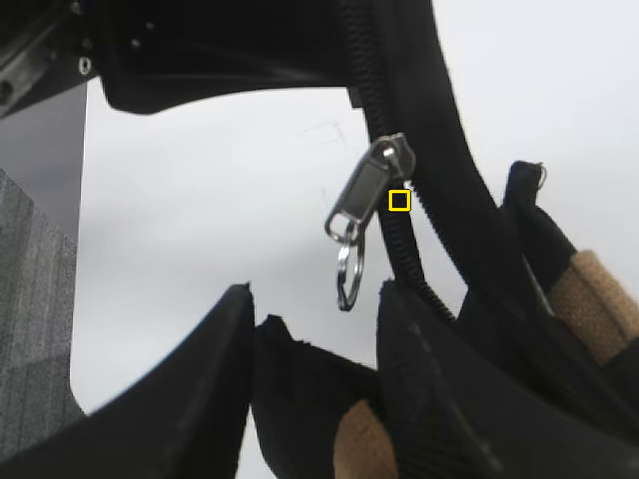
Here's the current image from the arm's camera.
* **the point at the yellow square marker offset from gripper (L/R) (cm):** right: 2.0
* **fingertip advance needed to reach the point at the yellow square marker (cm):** 0.8
